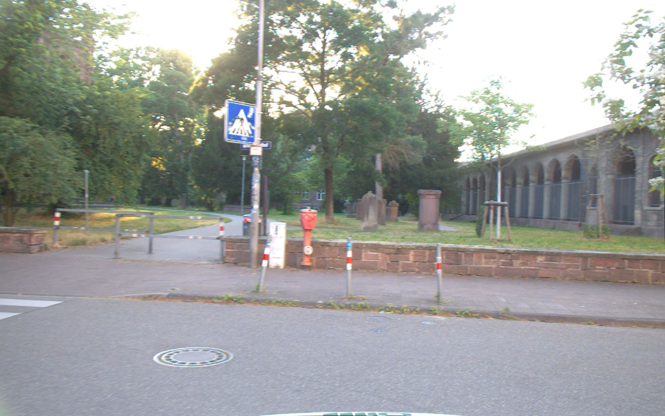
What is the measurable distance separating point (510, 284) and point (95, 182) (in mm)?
17962

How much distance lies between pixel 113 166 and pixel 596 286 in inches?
792

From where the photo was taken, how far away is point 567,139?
42.1 m

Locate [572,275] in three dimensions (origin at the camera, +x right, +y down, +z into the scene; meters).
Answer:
(4.97, 1.43, 11.87)

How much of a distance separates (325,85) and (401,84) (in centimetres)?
484

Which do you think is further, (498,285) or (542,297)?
(498,285)

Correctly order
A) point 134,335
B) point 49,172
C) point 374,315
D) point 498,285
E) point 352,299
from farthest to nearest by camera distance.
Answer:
point 49,172 → point 498,285 → point 352,299 → point 374,315 → point 134,335

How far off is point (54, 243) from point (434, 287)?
33.6 feet

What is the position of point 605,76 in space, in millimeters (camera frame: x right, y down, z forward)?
(5350, -2449, 11175)

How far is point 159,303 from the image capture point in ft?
29.3

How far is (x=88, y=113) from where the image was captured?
23244 millimetres

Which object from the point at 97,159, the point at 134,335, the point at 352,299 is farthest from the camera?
the point at 97,159

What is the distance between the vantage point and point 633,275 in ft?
38.6

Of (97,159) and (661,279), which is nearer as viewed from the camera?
(661,279)

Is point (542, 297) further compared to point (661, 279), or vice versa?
point (661, 279)

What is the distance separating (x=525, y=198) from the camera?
151ft

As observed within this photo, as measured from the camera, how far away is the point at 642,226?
2825cm

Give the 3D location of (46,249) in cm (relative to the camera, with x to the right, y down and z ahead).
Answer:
(-699, 102, 1339)

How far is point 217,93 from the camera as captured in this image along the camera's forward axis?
27.7 meters

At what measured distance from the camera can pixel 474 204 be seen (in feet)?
205

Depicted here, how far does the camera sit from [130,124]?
26.0 metres

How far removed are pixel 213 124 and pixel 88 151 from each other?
107ft

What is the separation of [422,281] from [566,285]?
2922mm
